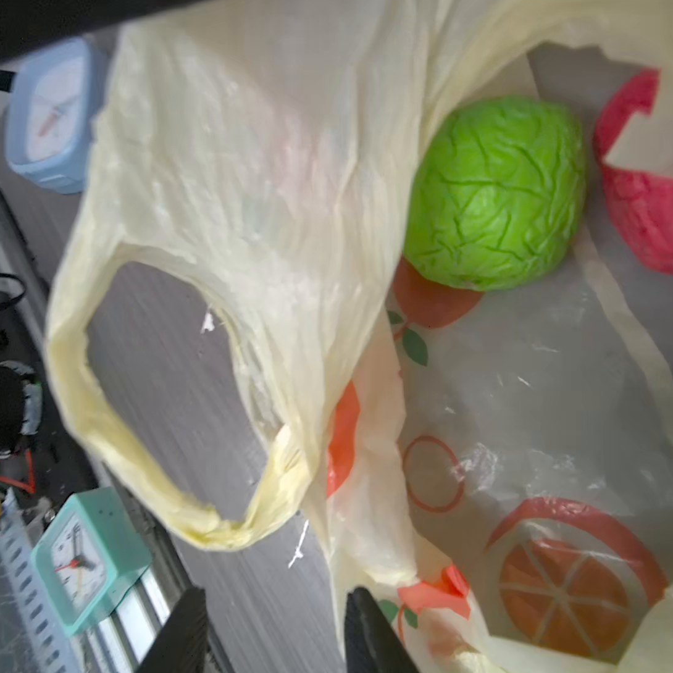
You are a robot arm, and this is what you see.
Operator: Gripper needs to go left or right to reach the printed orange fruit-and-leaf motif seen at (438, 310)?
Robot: right
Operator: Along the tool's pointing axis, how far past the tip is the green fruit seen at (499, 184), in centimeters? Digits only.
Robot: 8.8
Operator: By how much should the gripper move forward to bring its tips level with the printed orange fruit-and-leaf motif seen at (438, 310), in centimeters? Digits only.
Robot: 13.0
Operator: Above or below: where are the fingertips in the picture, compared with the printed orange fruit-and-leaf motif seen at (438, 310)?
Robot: below
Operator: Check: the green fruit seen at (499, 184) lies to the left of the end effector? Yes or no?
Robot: no
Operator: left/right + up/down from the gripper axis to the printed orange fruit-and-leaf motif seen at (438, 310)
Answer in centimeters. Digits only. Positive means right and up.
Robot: 7.1, 2.1
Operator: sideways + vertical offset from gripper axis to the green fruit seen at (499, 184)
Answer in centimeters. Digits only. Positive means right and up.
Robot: 7.0, 7.7
